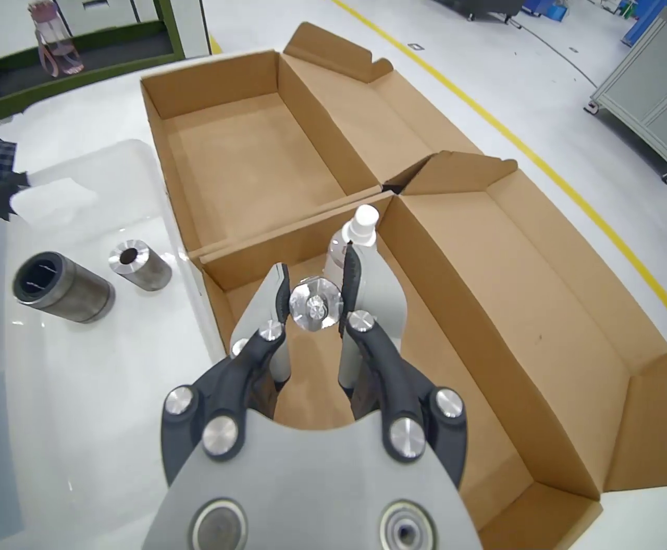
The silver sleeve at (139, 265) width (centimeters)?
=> 3.8cm wide.
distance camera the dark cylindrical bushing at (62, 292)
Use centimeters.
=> Around 21.2cm.
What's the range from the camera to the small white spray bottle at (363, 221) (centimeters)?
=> Roughly 16.5cm.
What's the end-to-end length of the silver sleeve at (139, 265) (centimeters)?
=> About 6.2cm.
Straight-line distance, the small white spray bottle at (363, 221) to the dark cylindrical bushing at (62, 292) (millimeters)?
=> 270mm or so.
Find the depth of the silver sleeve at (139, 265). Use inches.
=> Somewhere near 9.4in.
